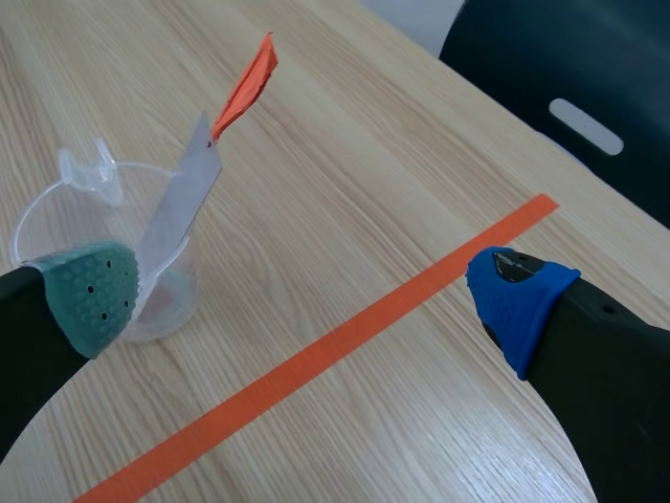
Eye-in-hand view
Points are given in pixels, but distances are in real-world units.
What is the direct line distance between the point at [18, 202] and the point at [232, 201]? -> 173 millimetres.
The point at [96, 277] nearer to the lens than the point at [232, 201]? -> Yes.
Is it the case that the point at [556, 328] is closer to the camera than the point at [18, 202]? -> Yes.
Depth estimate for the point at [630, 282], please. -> 330 millimetres.
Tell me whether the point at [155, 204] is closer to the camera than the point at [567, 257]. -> Yes.
